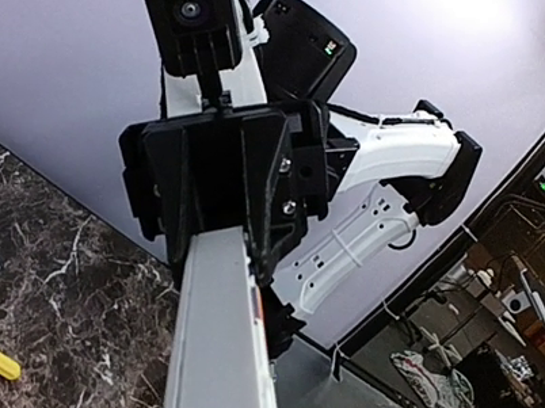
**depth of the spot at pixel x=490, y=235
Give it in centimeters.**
77.4

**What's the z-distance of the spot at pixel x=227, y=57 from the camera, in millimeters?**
194

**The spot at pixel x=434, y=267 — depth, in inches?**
31.5

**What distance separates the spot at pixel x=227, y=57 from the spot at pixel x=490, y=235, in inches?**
28.3

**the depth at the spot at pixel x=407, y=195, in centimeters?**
53.9

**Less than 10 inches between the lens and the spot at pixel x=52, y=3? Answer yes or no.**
No

